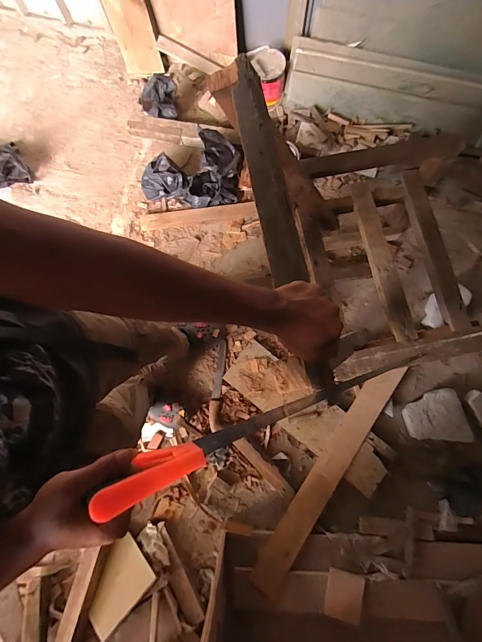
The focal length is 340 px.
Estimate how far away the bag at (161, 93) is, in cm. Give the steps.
Edge pixels: (158, 73), (158, 118)
Real size: about 19.0 cm
Size in the image = 118 - 73 = 45 px
Distance from the camera = focal length * real size / size in the image = 340 * 19.0 / 45 = 143.6 cm
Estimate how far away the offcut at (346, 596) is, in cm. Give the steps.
Edge pixels: (347, 572), (340, 621)
Real size: about 16.0 cm
Size in the image = sqrt((347 - 340)^2 + (621 - 572)^2) = 49 px
Distance from the camera = focal length * real size / size in the image = 340 * 16.0 / 49 = 111.0 cm
